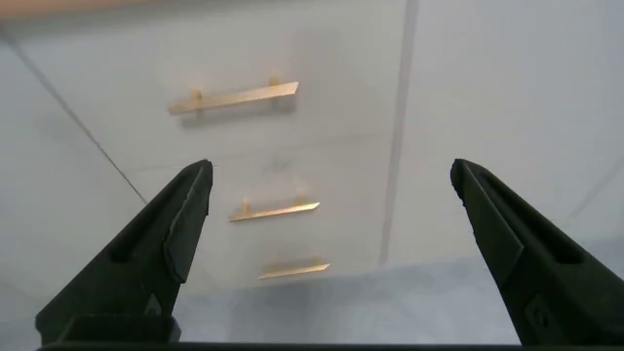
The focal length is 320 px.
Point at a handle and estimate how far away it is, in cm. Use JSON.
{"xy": [278, 91], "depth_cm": 37.1}
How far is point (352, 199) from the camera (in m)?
0.55
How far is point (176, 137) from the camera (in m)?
0.42
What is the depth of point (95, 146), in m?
0.41
